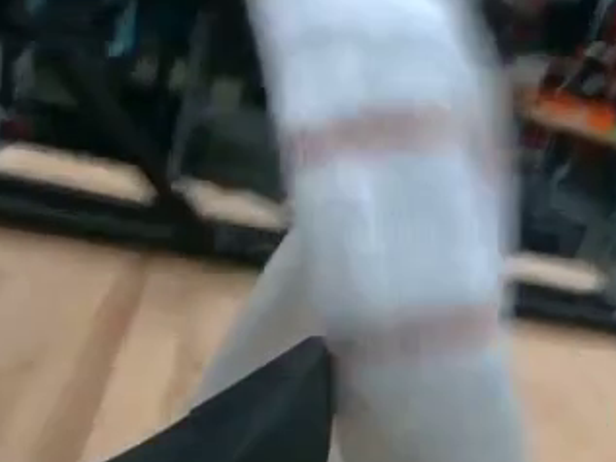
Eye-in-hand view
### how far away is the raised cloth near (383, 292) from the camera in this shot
approx. 10.4 cm

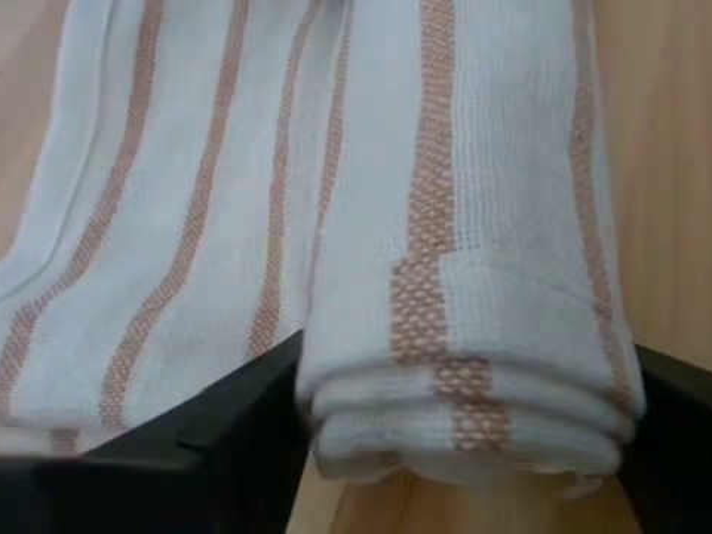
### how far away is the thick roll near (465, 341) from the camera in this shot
approx. 6.6 cm

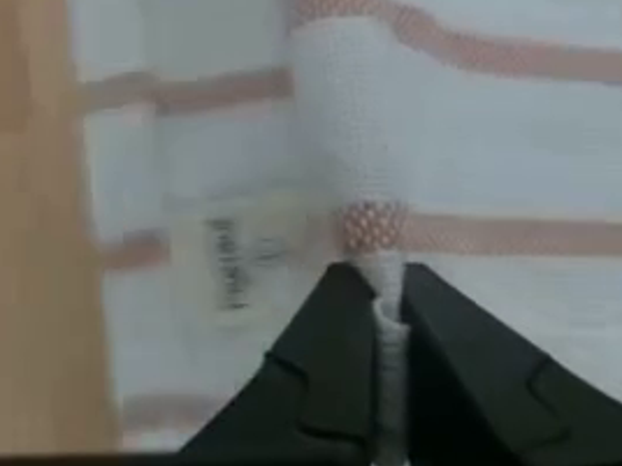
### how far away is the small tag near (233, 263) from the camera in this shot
approx. 16.1 cm

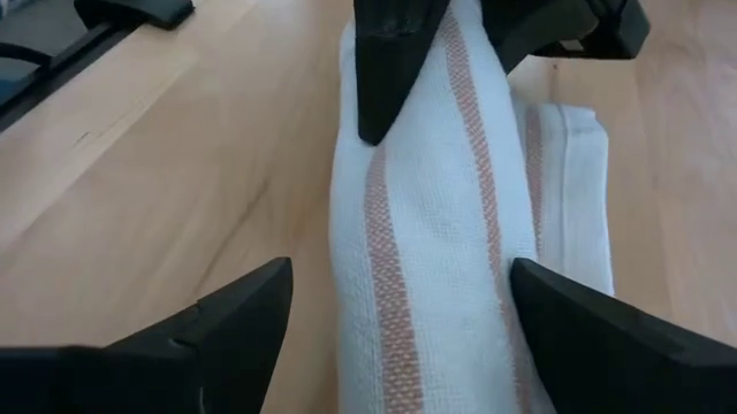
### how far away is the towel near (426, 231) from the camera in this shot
approx. 10.3 cm

